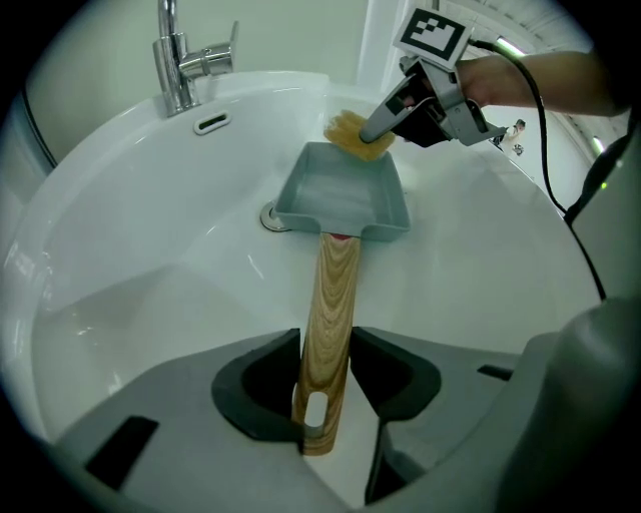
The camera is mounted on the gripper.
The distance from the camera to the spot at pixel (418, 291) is 6 in.
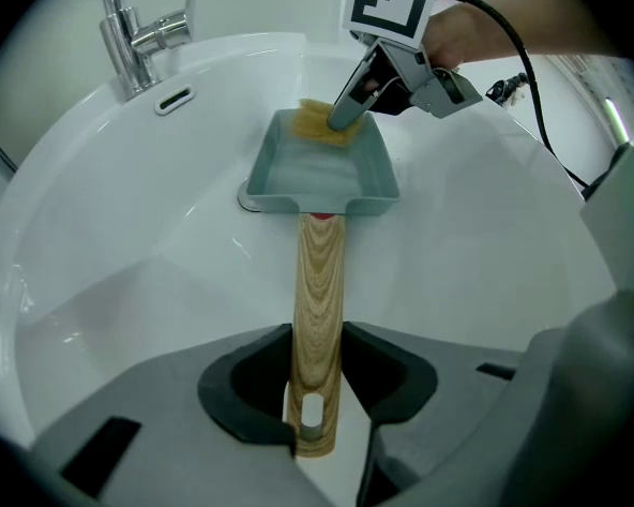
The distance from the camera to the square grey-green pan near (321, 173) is 8 in.
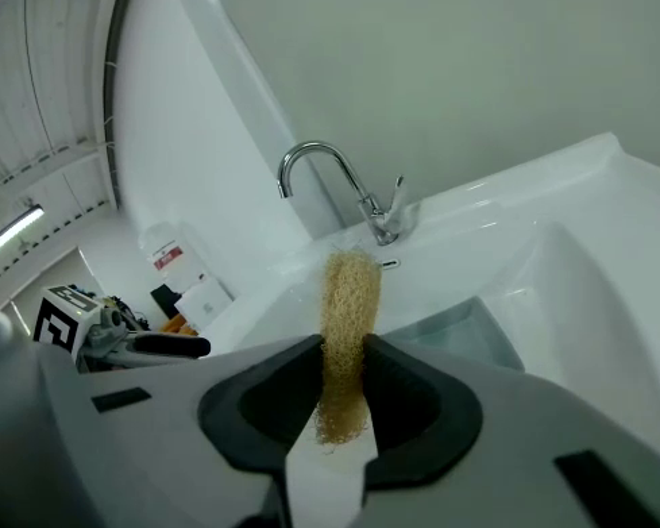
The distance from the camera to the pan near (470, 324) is 11 in.
